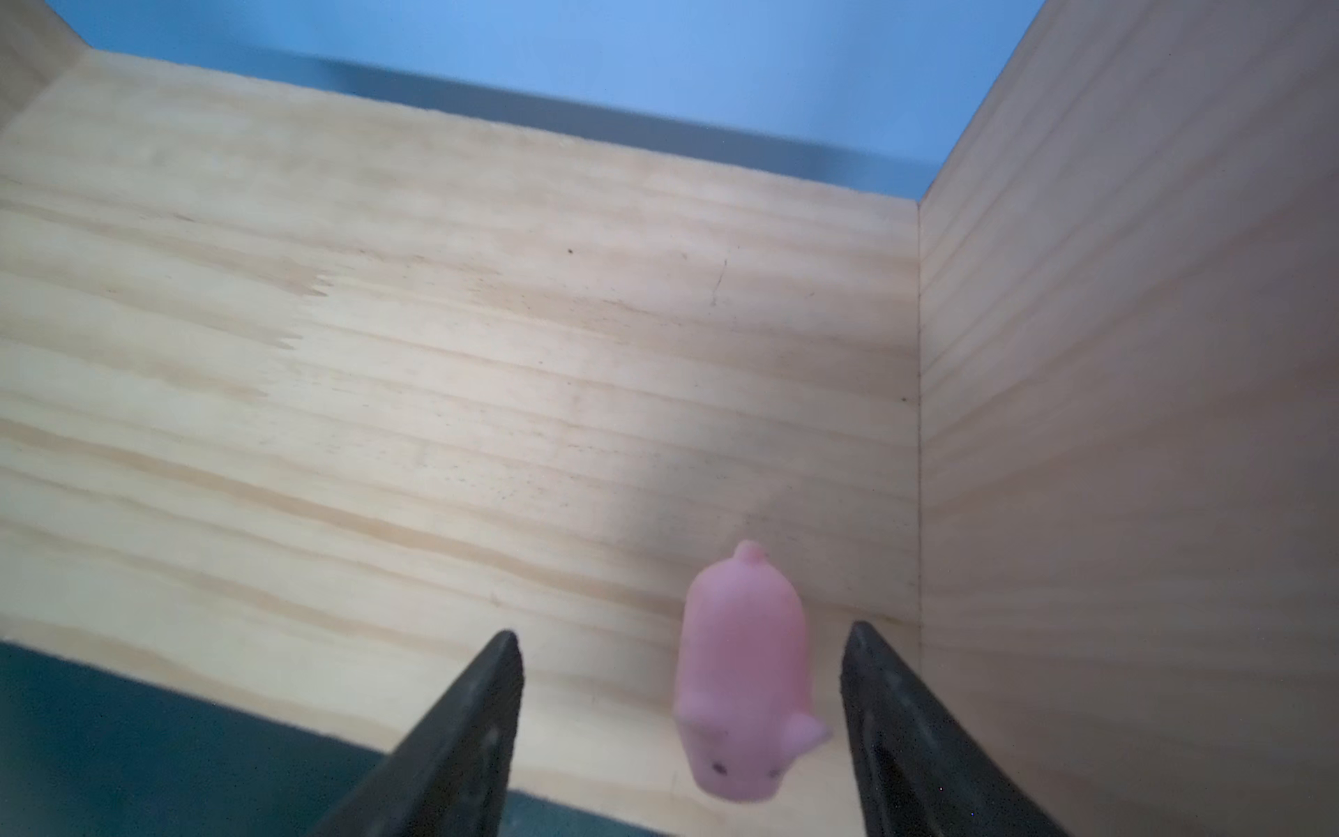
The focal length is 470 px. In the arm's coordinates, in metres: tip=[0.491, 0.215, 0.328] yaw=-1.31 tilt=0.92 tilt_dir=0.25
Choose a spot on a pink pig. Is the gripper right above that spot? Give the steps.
Pink pig: pixel (743, 667)
Spot straight below the gripper: (667, 646)
Gap right in the image ≈ 0.016 m
Gap up in the image ≈ -0.003 m
Image right, in the arm's axes = (cos(yaw), sin(yaw)) = (cos(-1.31), sin(-1.31)) = (0.258, -0.966)
Image up, in the arm's axes = (-sin(yaw), cos(yaw)) = (0.966, 0.258)
Move = gap right × image right + gap up × image up = 0.016 × (0.258, -0.966) + (-0.003) × (0.966, 0.258) = (0.001, -0.016) m
New position = tip + move = (0.491, 0.215) + (0.001, -0.016) = (0.492, 0.199) m
Length of the move = √(0.001² + (-0.016)²) = 0.016 m
Lined up (within 0.02 m)? 0.016 < 0.02, so yes
